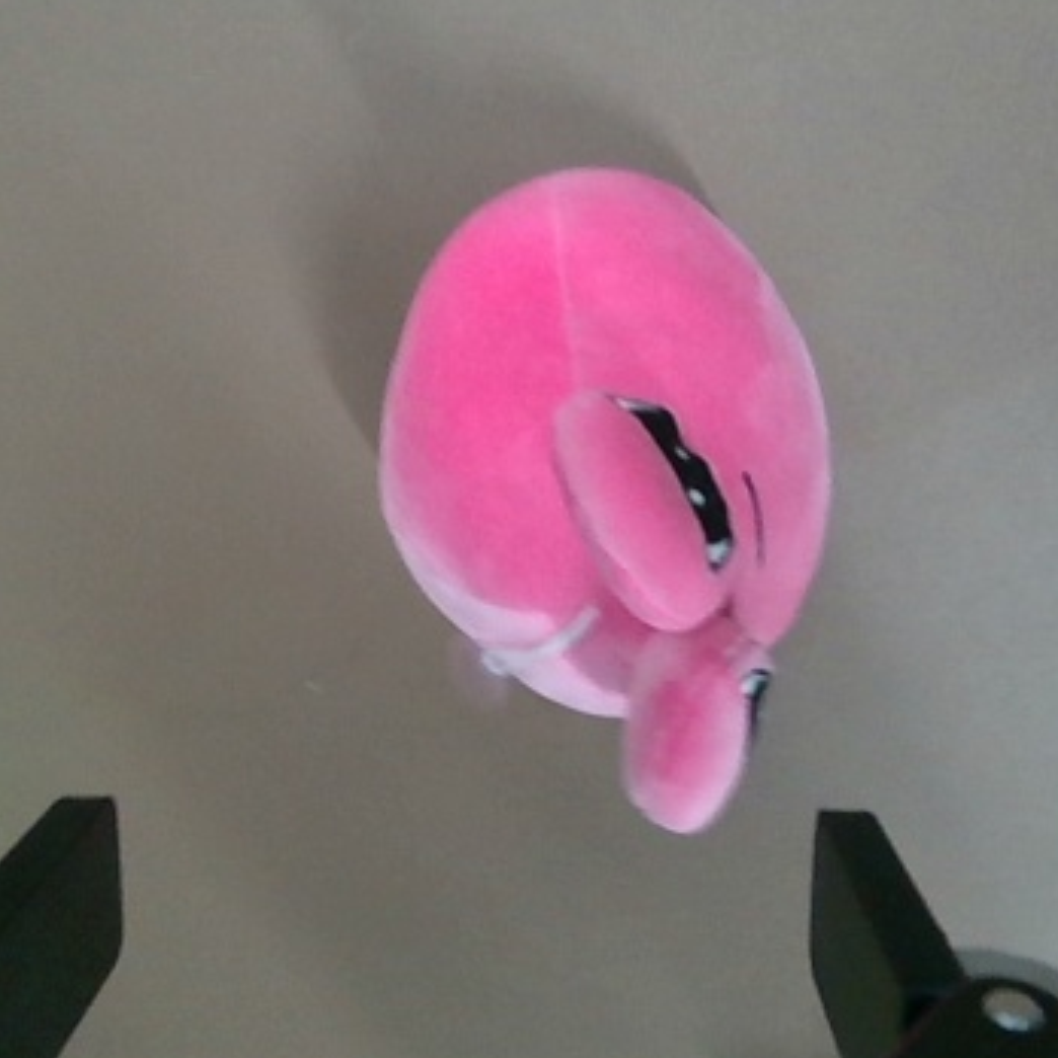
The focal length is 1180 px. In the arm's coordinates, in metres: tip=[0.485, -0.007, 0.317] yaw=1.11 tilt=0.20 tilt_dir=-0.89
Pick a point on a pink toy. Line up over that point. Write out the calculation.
Pink toy: pixel (609, 457)
Going straight down, the gripper lands at: (553, 504)
Offset right in the picture ≈ 0.015 m
Offset up in the picture ≈ 0.023 m
Picture right, in the arm's axes = (cos(yaw), sin(yaw)) = (cos(1.11), sin(1.11)) = (0.445, 0.896)
Picture up, in the arm's axes = (-sin(yaw), cos(yaw)) = (-0.896, 0.445)
Move = offset right × picture right + offset up × picture up = 0.015 × (0.445, 0.896) + 0.023 × (-0.896, 0.445) = (-0.014, 0.024) m
Target = tip + move = (0.485, -0.007) + (-0.014, 0.024) = (0.471, 0.017) m
Length of the move = √((-0.014)² + 0.024²) = 0.028 m
Lined up already (within 0.02 m)? 0.028 ≥ 0.02, so no
